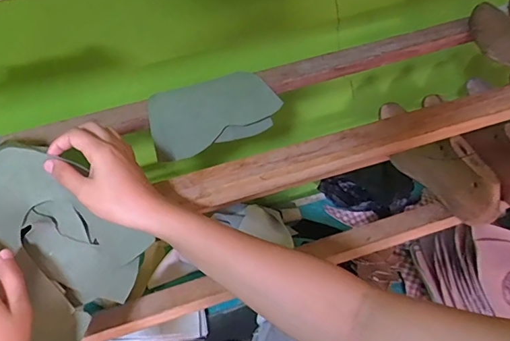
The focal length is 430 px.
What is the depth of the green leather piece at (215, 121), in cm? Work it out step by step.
Opposite edges: (151, 137), (283, 101)
True span ≈ 17.9 cm
Span in the image = √((283 - 151)² + (137 - 101)²) = 137 px
Depth = focal length × true span / span in the image = 430 × 17.9 / 137 = 56.2 cm
